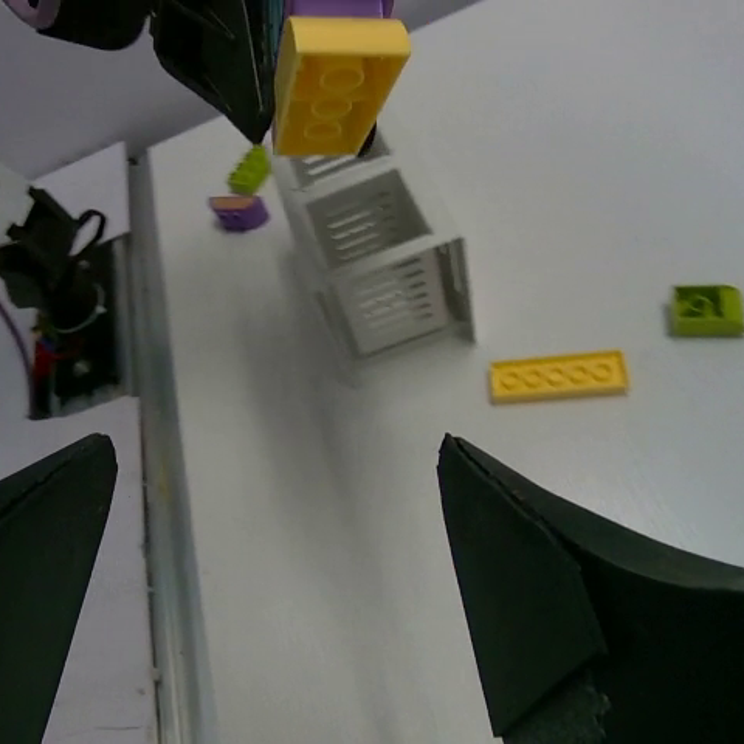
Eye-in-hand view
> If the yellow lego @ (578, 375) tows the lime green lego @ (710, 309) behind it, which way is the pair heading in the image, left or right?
left
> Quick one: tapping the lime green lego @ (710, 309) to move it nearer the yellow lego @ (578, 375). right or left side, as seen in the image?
right
